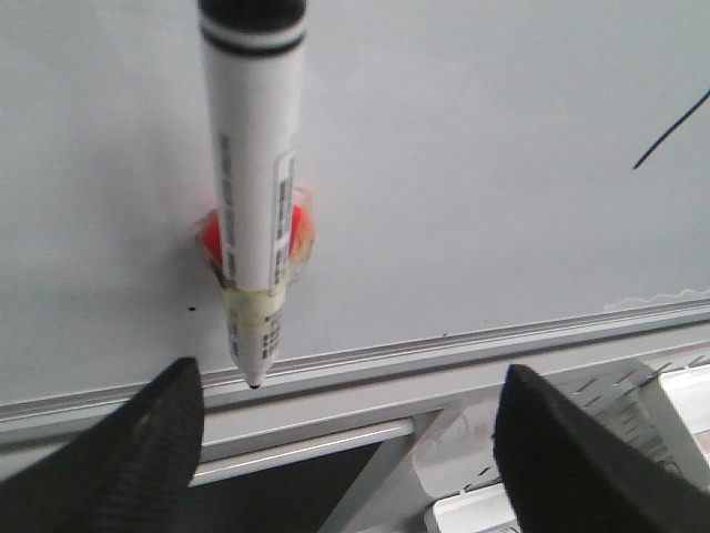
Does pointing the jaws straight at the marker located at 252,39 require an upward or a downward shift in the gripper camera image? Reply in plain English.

Seen from the hand camera, aiming at the marker located at 252,39 calls for a shift up.

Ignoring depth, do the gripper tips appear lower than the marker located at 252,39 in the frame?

Yes.

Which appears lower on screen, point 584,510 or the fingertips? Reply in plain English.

In the photo, point 584,510 appears lower than the fingertips.

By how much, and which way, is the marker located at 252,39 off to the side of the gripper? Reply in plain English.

Lining my fingers up with the marker located at 252,39 takes a sideways move of 13 millimeters left.

